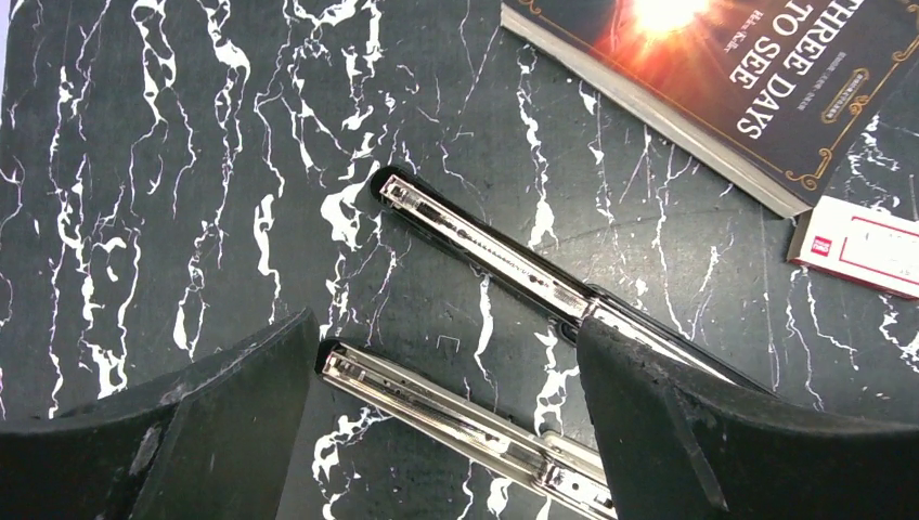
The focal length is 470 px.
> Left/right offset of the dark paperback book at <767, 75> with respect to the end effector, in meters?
right 0.184
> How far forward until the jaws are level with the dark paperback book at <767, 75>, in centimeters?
17.1
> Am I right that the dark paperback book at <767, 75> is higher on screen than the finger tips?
yes
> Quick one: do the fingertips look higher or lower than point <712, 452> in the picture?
higher
